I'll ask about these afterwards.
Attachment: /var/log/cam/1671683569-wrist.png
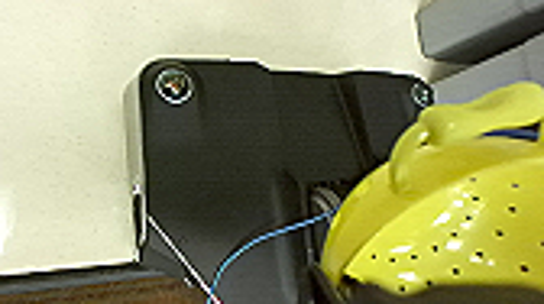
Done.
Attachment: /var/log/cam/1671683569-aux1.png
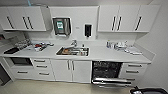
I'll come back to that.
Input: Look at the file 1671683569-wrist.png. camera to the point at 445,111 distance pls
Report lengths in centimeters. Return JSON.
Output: {"answer_cm": 14.6}
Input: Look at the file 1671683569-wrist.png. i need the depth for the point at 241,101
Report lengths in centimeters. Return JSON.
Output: {"answer_cm": 50.4}
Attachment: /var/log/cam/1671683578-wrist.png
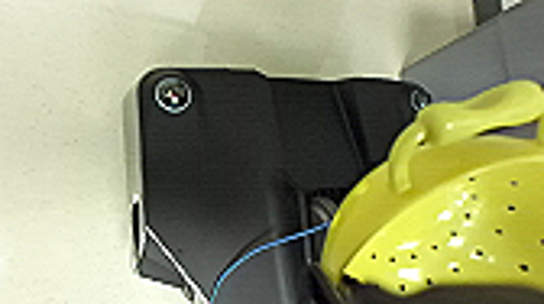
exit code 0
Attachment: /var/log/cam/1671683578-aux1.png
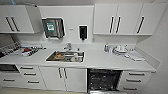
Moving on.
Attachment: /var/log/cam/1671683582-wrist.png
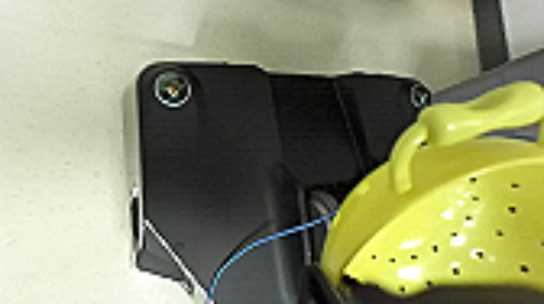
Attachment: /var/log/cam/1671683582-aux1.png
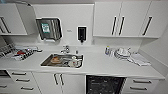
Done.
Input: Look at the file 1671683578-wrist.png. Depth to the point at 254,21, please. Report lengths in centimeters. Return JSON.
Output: {"answer_cm": 86.6}
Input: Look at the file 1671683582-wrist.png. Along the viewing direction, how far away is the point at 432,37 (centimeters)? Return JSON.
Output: {"answer_cm": 119.2}
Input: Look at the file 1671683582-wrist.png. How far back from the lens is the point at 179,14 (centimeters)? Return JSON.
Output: {"answer_cm": 80.0}
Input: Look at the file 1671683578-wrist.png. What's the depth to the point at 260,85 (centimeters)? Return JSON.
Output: {"answer_cm": 52.7}
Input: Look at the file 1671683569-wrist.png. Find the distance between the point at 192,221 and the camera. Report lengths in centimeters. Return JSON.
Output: {"answer_cm": 42.9}
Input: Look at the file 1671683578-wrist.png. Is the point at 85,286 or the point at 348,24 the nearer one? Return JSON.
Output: {"answer": "point at 85,286"}
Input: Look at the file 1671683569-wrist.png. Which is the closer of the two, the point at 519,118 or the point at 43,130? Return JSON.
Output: {"answer": "point at 519,118"}
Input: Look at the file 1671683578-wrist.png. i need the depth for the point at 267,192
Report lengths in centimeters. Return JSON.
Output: {"answer_cm": 47.5}
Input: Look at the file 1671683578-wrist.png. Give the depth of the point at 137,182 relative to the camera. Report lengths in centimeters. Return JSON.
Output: {"answer_cm": 44.1}
